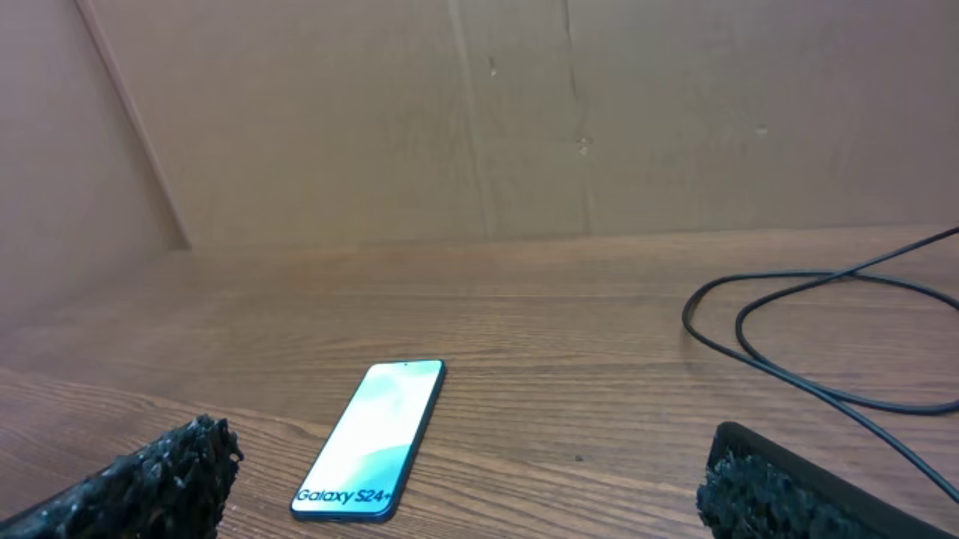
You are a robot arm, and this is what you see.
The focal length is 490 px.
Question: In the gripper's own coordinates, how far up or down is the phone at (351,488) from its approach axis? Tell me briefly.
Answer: It's 19.9 cm down.

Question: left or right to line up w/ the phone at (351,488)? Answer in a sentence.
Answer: Relative to my fingers, the phone at (351,488) is on my left.

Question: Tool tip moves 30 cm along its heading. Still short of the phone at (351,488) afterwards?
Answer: No.

